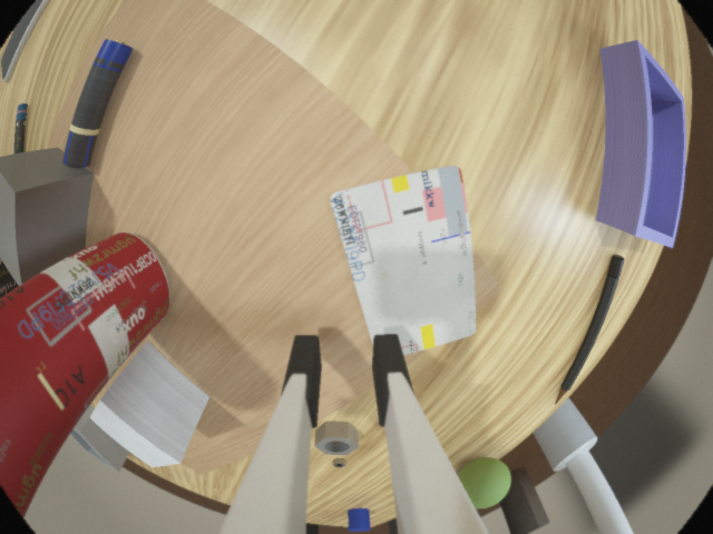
- line length the block at x=152, y=408 to the nut at x=337, y=434: 113 mm
- the point at x=326, y=402 depth (from camera): 141 mm
- the nut at x=337, y=434 depth estimate: 140 mm
- the cap at x=359, y=520 minus the block at x=152, y=408 depth: 126 mm
- depth reading for the ball at x=485, y=481: 155 mm
- the pencil at x=594, y=324 distance from the ball at x=485, y=481: 163 mm
- the card at x=411, y=256 camera range: 107 mm
- depth to the pencil at x=594, y=324: 128 mm
